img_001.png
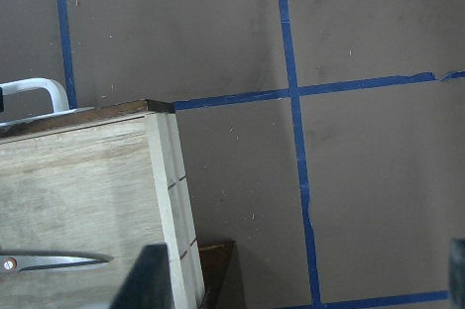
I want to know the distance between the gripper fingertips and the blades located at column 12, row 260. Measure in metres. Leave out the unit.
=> 0.315
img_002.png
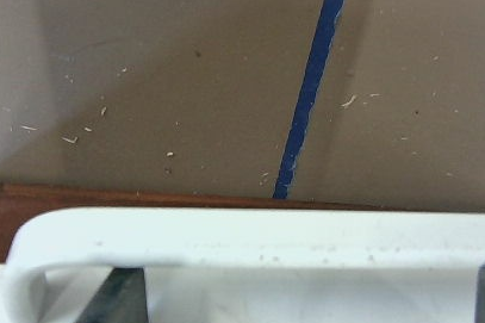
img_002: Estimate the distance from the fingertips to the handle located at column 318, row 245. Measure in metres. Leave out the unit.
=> 0.025
